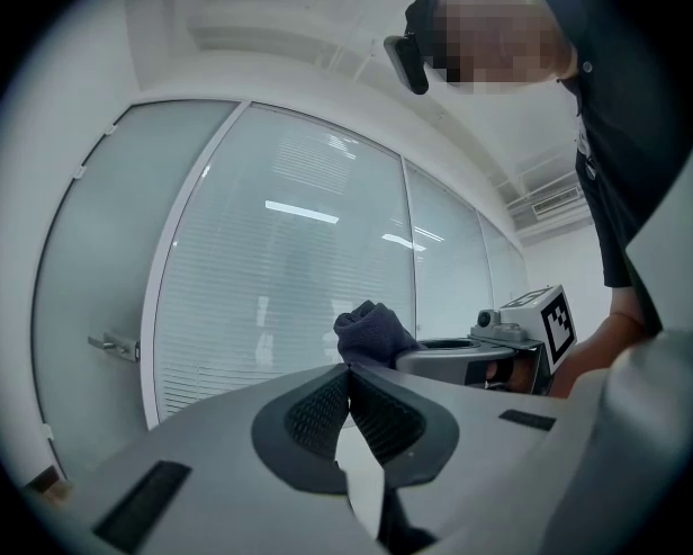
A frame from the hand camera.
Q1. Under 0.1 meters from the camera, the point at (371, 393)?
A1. yes

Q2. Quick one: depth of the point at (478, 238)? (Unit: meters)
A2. around 1.37 meters

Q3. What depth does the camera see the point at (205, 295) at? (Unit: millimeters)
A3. around 471 millimeters

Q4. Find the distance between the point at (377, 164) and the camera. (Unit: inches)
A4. around 37 inches

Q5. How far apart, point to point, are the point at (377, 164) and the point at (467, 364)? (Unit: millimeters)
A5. around 1131 millimeters

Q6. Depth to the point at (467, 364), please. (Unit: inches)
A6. around 4 inches

